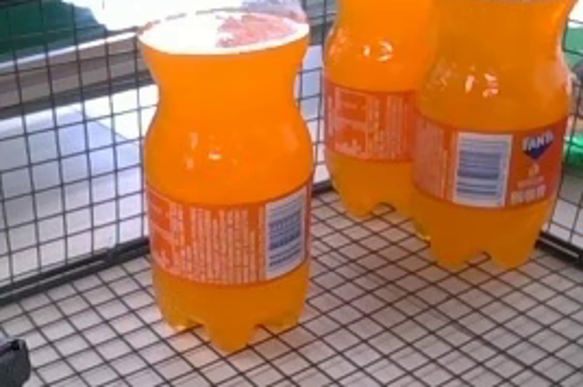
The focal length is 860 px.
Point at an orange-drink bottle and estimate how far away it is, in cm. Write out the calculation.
Pixel: (497, 90)
Opposite edges: (437, 53), (565, 64)
Size in the image = √((565 − 437)² + (64 − 53)²) = 128 px
Physical size ≈ 5.0 cm
Distance = focal length × physical size / size in the image = 860 × 5.0 / 128 = 33.6 cm
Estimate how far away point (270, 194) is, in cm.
30.1
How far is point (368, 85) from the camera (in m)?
0.381
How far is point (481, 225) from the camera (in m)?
0.359
